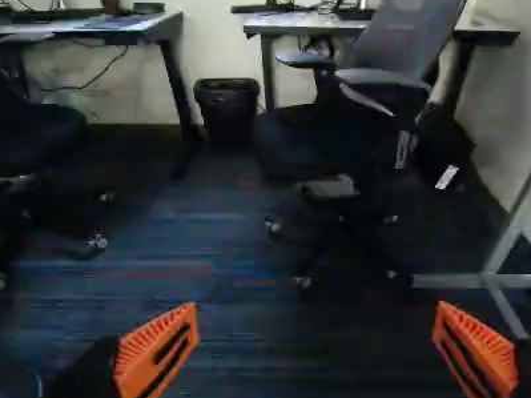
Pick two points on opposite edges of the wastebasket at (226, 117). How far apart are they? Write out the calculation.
Real size ≈ 41.7 cm
Edges: (226, 79), (226, 149)
Size in the image = 149 - 79 = 70 px
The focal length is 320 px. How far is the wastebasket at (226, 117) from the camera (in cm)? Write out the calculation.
Distance from the camera = focal length * real size / size in the image = 320 * 41.7 / 70 = 190.6 cm
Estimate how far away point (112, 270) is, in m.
1.305
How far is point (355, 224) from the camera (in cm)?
149.8
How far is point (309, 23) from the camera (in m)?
1.441
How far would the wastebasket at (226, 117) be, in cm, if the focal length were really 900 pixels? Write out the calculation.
Distance from the camera = focal length * real size / size in the image = 900 * 41.7 / 70 = 536.1 cm
